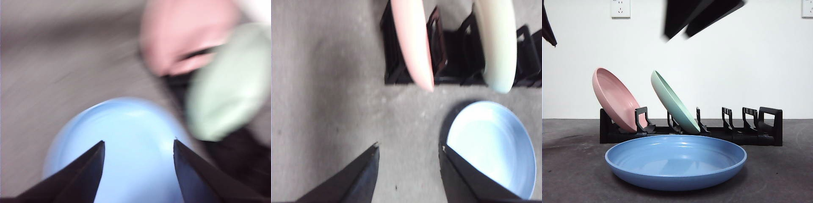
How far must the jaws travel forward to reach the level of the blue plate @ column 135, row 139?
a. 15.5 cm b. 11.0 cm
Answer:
a.
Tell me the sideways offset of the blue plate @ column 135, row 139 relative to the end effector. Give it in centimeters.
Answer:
0.6 cm to the left
